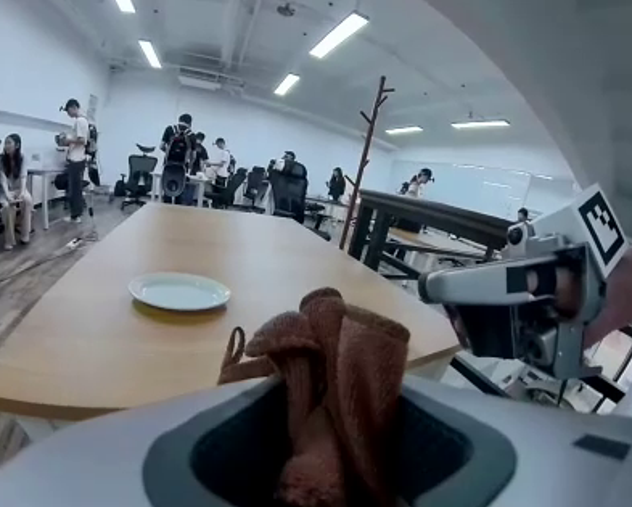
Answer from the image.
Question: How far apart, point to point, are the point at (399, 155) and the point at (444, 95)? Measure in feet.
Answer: Around 6 ft, point to point.

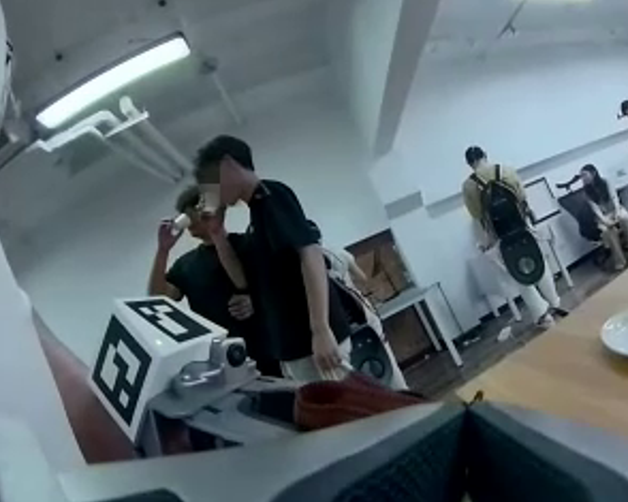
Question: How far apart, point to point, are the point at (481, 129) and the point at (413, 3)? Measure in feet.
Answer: Around 7 ft, point to point.

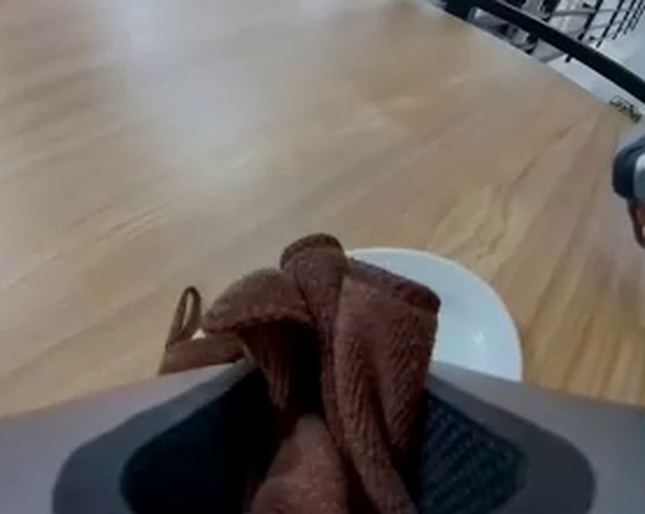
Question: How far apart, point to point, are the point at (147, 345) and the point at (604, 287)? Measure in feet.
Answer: Around 1 ft, point to point.

